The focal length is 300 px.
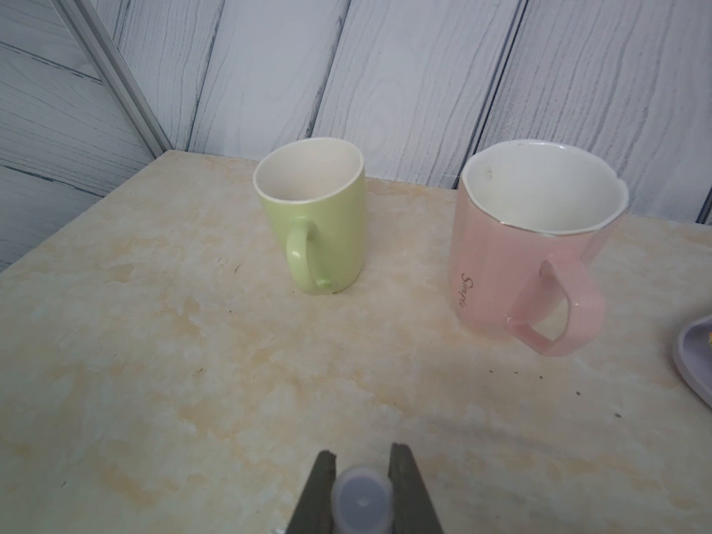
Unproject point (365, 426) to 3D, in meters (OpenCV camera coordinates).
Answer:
(0.007, 0.101, 0.196)

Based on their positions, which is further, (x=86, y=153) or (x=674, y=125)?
(x=86, y=153)

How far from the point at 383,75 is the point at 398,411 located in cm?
30.9

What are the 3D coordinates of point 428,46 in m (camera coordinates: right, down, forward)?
(0.070, -0.196, 0.300)

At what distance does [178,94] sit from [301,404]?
17.94 inches

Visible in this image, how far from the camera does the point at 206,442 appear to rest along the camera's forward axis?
0.201m

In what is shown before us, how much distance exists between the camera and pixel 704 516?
0.493 feet

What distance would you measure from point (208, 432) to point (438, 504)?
15.8 cm

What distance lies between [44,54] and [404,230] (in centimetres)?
48.6

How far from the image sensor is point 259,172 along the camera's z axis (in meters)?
0.221

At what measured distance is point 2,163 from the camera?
36.8 cm

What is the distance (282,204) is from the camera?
0.192 metres

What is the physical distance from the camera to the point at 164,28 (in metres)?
0.392

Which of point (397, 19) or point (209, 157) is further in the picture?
point (209, 157)

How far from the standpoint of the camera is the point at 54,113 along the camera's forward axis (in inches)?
15.77

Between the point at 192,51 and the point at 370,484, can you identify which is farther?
the point at 192,51

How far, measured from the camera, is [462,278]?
0.198m

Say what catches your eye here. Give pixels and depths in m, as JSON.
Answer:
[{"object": "lilac lipstick", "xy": [358, 501], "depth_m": 0.070}]
